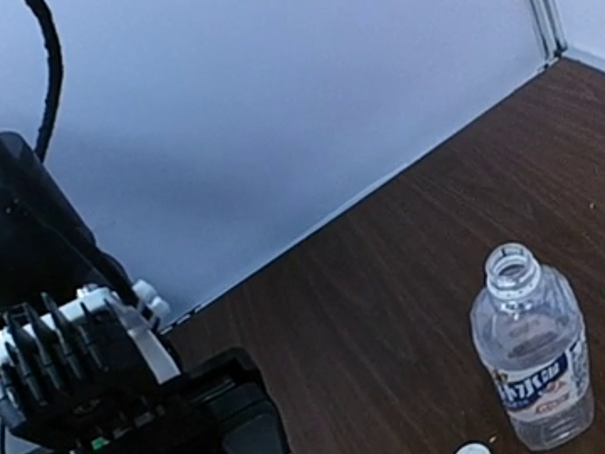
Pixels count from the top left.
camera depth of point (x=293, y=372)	570 millimetres
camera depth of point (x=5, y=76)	540 millimetres
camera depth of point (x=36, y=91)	560 millimetres
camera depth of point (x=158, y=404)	169 millimetres
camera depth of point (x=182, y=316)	753 millimetres
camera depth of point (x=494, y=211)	594 millimetres
